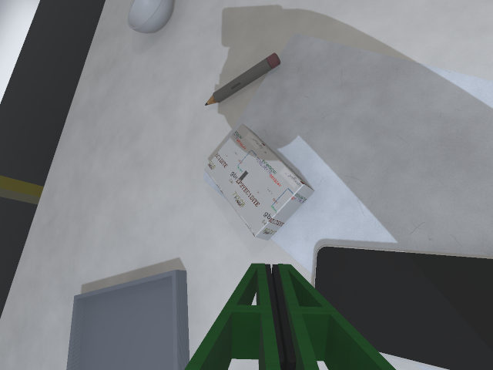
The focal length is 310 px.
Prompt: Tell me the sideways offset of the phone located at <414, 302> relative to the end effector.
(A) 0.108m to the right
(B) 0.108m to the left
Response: (A) 0.108m to the right

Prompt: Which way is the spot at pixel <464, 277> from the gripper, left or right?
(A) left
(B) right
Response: (B) right

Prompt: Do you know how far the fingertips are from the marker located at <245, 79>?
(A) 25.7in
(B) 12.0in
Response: (B) 12.0in

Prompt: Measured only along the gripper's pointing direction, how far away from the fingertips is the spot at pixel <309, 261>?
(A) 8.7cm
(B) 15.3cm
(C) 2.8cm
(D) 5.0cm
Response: (B) 15.3cm

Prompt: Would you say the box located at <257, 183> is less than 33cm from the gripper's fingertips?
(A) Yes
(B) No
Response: (A) Yes

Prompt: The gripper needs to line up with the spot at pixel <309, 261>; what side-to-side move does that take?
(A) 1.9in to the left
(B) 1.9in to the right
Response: (B) 1.9in to the right

